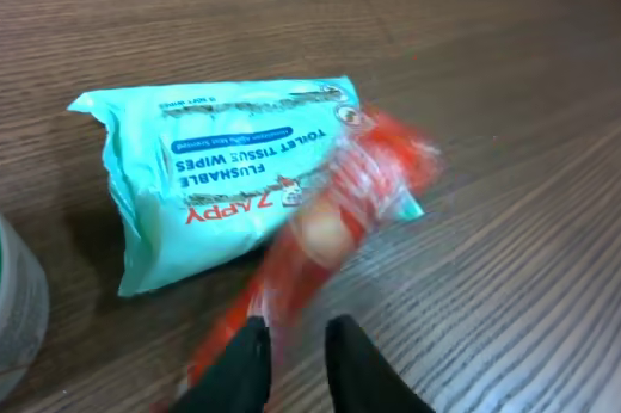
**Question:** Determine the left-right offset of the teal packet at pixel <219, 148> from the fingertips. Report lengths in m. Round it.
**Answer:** 0.03 metres left

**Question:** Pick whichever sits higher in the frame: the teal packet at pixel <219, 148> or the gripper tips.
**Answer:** the teal packet at pixel <219, 148>

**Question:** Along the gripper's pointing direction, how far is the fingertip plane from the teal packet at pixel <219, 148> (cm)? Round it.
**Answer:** 7 centimetres

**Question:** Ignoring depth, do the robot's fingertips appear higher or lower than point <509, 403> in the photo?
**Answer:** higher

